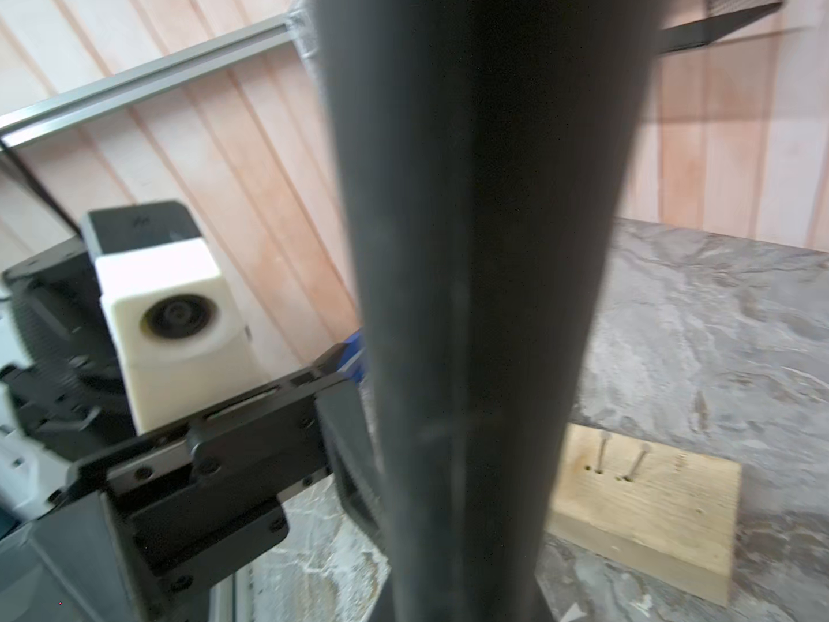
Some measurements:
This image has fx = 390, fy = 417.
distance from fingertips to the pale wood block?
Answer:
Roughly 22.9 centimetres
